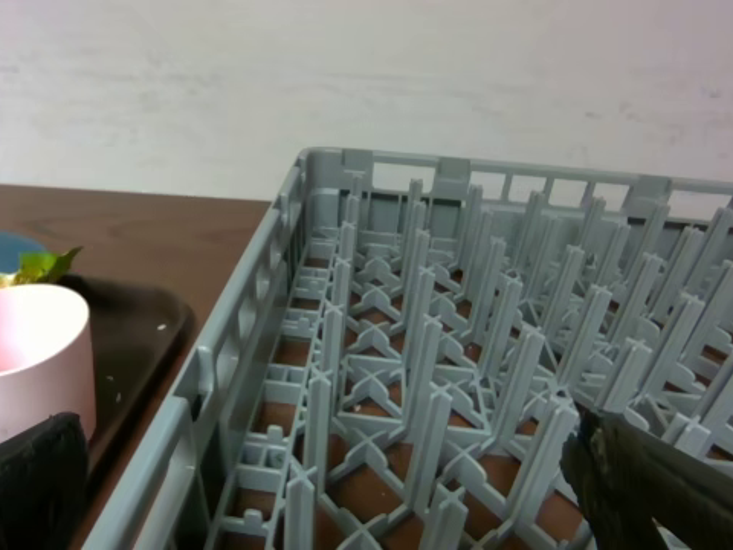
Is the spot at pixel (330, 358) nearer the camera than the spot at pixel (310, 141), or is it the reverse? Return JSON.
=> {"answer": "spot at pixel (330, 358)"}
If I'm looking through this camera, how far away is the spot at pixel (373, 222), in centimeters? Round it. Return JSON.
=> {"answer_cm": 51}
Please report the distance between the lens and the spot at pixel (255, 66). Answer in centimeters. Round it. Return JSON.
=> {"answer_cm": 53}
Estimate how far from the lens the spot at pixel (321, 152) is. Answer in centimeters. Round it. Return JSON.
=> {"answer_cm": 48}
